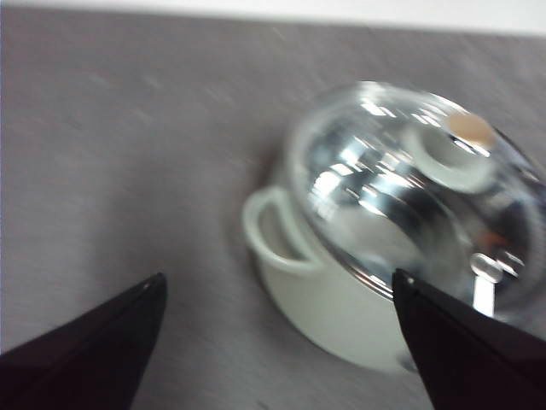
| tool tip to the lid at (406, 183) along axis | 29.3 cm |
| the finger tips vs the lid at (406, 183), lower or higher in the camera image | Lower |
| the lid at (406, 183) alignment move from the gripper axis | Right 13.9 cm and down 5.4 cm |
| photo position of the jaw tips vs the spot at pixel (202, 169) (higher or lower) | Lower |
